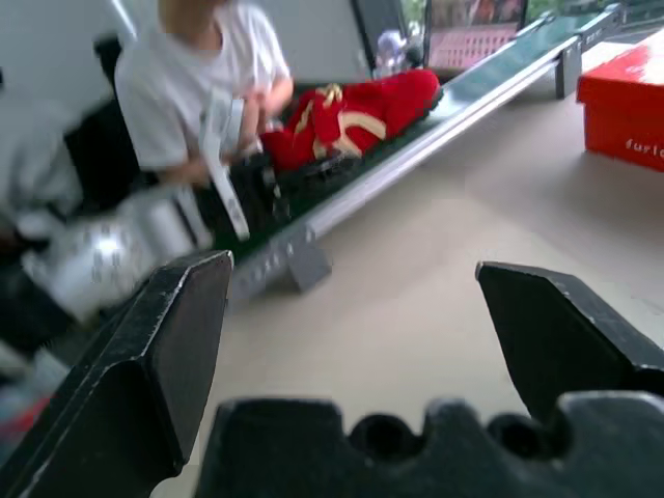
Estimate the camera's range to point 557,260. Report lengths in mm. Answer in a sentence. The distance from the camera to point 557,260 is 330 millimeters.
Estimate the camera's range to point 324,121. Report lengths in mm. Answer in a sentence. The distance from the camera to point 324,121 is 391 millimeters.
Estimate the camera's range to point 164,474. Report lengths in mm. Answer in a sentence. The distance from the camera to point 164,474 is 70 millimeters.
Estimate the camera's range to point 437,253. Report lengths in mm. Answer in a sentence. The distance from the camera to point 437,253 is 389 millimeters.
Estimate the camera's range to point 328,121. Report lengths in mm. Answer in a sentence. The distance from the camera to point 328,121 is 392 millimeters.
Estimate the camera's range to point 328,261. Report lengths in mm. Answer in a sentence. The distance from the camera to point 328,261 is 437 millimeters.
